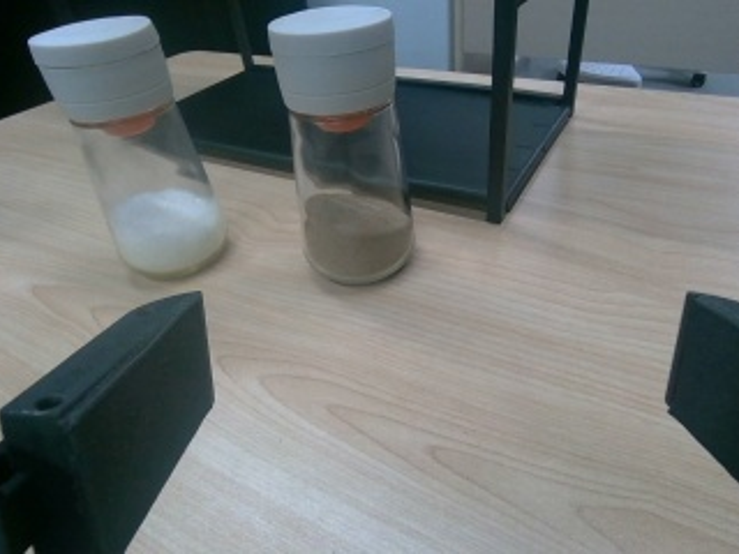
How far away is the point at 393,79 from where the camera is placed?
24.8 centimetres

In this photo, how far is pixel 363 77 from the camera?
23.0cm

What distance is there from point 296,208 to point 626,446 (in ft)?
0.91

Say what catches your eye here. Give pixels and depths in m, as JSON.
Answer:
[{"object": "black two-tier metal rack", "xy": [449, 123], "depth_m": 0.462}]

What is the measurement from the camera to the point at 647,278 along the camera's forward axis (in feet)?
0.98

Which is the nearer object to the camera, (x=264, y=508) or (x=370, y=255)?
(x=264, y=508)

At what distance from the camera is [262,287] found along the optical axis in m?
0.32

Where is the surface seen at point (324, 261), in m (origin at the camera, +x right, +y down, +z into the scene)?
(-0.027, -0.009, 0.307)

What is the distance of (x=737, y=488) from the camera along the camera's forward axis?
0.641 ft

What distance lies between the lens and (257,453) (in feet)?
0.74

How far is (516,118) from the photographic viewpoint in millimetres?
458

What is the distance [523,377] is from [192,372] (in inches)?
7.81

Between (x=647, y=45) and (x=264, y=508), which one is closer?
(x=264, y=508)

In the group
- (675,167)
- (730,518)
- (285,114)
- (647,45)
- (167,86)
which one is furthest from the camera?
(647,45)

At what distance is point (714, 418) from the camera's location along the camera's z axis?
0.270 feet

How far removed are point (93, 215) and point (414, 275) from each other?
0.27 m

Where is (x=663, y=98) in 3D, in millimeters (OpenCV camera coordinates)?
(308, -187, 508)

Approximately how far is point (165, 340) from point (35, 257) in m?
0.35
